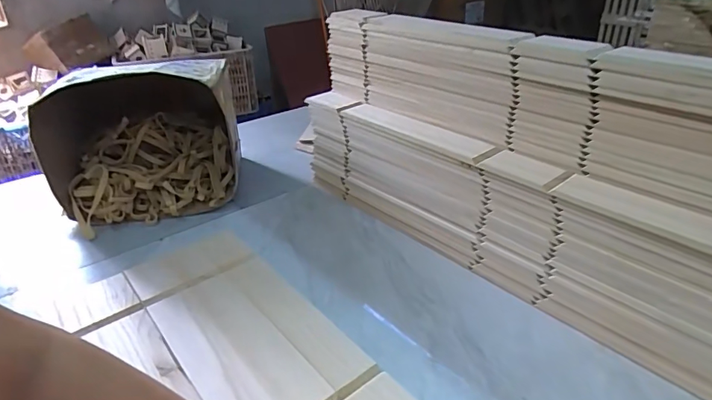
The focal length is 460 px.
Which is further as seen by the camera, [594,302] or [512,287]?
[512,287]

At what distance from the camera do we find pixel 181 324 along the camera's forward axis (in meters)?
0.592

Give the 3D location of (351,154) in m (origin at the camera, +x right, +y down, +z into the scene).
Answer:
(-0.008, -0.080, 0.807)

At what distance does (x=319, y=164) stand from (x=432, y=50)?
322 millimetres

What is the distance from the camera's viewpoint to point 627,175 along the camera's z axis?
0.540 meters

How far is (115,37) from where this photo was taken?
205.8cm

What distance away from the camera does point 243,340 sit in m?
0.560

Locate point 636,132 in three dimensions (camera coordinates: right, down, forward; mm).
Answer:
(312, -76, 516)

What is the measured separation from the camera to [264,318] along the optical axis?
1.939 ft

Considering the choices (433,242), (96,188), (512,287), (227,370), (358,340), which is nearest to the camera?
(227,370)

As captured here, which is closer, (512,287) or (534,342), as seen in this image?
(534,342)

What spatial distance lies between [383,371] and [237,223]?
0.407 metres

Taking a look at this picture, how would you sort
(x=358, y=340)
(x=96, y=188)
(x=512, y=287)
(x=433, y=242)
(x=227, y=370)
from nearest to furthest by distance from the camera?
1. (x=227, y=370)
2. (x=358, y=340)
3. (x=512, y=287)
4. (x=433, y=242)
5. (x=96, y=188)

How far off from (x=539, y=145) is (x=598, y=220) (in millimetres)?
127

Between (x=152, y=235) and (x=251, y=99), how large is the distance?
1623 millimetres

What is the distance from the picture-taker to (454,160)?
0.630m

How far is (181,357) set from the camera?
1.800ft

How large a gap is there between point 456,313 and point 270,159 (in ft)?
1.962

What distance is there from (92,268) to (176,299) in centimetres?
16.9

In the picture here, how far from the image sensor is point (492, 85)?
62.0 cm

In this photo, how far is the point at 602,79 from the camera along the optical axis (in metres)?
0.508

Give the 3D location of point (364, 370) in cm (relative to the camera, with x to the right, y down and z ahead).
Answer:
(1.0, 19.0, 52.0)

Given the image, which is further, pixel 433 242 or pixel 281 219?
pixel 281 219
